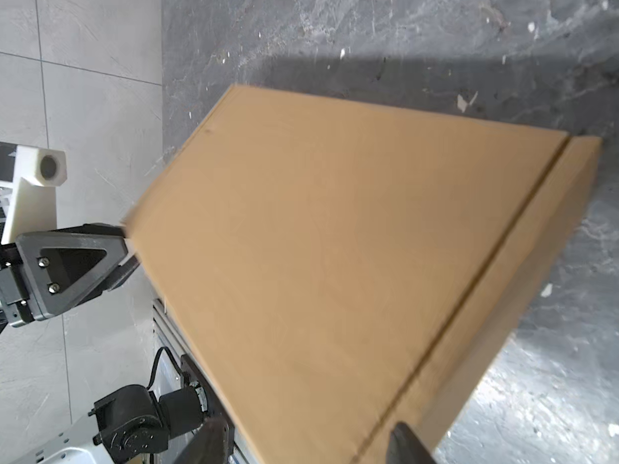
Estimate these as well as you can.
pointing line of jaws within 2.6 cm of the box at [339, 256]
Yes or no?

Yes.

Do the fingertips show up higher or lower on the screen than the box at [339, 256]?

Lower.

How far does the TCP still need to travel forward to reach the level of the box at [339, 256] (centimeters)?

Around 9.0 cm.

